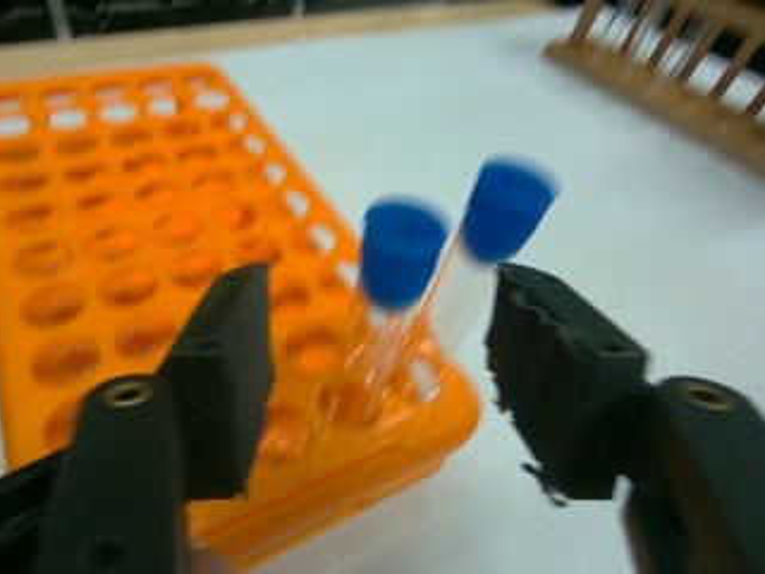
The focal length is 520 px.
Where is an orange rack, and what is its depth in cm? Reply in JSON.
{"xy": [142, 190], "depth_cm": 20.6}
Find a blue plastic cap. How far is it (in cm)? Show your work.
Location: (402, 228)
Opposite edges: (404, 202), (404, 307)
Apparent size = 307 - 202 = 105 px
True size: about 2.1 cm
Distance = focal length * true size / apparent size = 520 * 2.1 / 105 = 10.4 cm
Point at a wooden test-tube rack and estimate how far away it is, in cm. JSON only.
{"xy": [620, 60], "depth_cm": 46.2}
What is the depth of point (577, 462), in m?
0.076
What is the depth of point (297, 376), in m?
0.154
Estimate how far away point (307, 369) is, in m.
0.156
